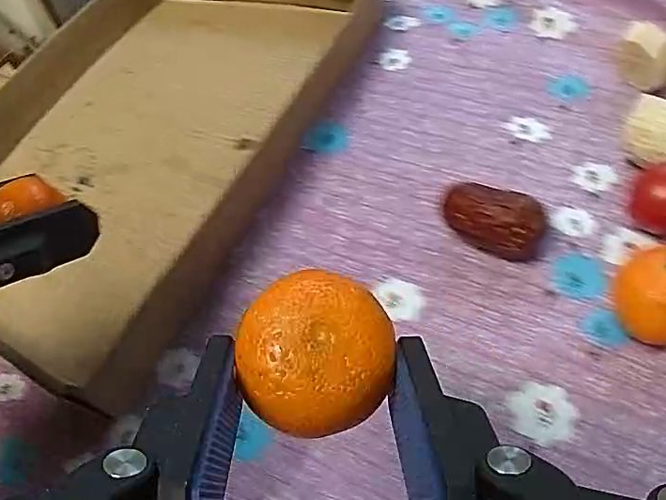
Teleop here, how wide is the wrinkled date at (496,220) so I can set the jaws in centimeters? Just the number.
2.4

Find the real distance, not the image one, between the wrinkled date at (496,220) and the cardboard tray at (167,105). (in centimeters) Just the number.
21.4

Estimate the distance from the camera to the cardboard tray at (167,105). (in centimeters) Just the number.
34.1

